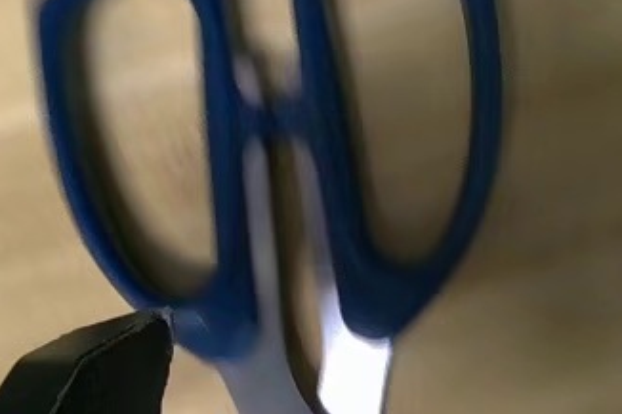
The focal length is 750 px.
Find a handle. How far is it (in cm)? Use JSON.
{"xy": [382, 290], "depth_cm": 13.7}
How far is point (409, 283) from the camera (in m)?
0.14
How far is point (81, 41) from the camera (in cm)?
14.8
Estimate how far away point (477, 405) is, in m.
0.14
